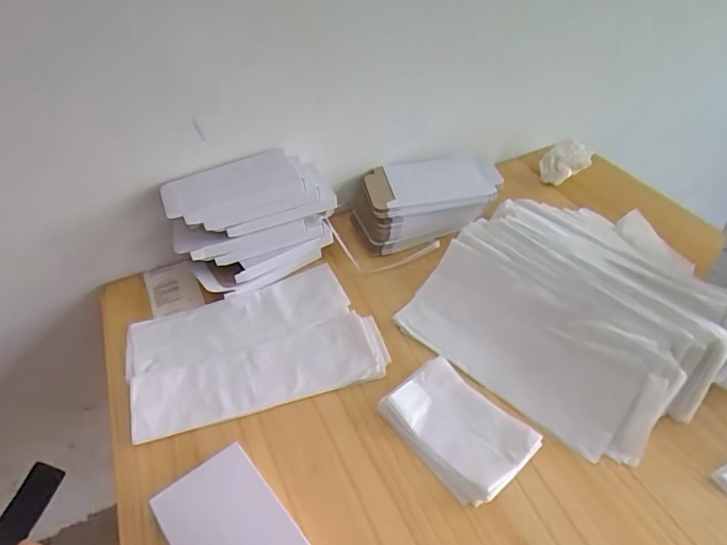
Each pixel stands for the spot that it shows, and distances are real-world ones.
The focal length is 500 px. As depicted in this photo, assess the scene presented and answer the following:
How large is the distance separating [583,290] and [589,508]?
0.209 meters

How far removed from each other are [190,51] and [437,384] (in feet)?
1.222

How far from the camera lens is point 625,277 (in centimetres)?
51.0

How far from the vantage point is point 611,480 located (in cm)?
43.0

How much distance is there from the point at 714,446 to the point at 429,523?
26.3 cm

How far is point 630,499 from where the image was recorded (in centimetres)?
41.9

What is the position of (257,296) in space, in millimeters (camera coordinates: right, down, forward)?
(-130, 29, 609)

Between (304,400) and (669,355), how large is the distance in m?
0.343

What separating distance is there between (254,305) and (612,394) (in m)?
0.393

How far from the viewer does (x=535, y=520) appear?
409mm

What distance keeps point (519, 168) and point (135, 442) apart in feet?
2.009

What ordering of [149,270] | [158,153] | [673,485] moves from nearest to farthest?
[673,485] → [158,153] → [149,270]

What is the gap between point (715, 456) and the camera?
0.436 m

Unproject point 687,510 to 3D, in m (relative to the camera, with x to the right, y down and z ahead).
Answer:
(0.265, 0.195, 0.408)

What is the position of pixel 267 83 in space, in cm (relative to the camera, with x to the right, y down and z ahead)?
(-9.8, -19.3, 50.9)

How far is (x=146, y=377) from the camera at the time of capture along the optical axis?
52.4 cm

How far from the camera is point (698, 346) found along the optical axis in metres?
0.435

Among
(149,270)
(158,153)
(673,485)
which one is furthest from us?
(149,270)

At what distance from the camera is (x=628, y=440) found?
17.32 inches

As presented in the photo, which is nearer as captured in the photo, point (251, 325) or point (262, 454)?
point (262, 454)

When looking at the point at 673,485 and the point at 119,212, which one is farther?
the point at 119,212

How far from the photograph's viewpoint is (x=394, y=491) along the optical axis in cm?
43.5

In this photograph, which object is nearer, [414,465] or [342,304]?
[414,465]
